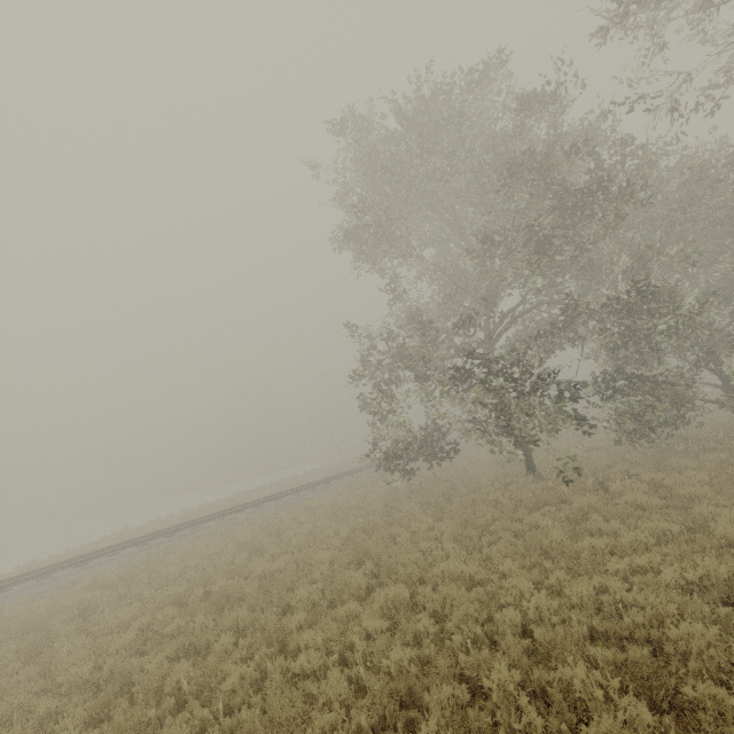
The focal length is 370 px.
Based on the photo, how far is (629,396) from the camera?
12.0 metres

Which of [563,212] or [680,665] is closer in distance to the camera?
[680,665]

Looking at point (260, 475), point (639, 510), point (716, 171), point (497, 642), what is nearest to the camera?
point (497, 642)

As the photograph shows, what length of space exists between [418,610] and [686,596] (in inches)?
171

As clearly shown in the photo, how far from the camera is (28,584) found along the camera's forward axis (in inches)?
592

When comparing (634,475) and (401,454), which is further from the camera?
(401,454)

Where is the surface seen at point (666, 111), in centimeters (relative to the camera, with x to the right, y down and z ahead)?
(684, -582, 837)

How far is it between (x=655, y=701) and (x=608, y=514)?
5.98 meters

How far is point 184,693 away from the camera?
6316mm

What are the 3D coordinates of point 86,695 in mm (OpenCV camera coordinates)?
(-5116, 5994, 6695)

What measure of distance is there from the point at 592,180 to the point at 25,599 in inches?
912

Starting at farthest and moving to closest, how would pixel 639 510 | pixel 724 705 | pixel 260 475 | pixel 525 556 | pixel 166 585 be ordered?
1. pixel 260 475
2. pixel 166 585
3. pixel 639 510
4. pixel 525 556
5. pixel 724 705

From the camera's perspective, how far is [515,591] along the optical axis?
6.59 metres

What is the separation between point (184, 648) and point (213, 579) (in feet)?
9.94

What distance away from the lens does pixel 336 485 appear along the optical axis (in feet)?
81.6

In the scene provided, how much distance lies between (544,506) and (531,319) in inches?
332

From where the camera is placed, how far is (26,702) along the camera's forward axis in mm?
6984

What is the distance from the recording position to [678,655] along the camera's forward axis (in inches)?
177

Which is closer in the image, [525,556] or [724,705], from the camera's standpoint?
[724,705]

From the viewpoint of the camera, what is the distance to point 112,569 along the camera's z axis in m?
15.6

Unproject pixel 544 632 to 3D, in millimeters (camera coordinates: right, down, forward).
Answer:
(2763, 4140, 5723)

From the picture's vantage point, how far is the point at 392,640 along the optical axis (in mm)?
6508
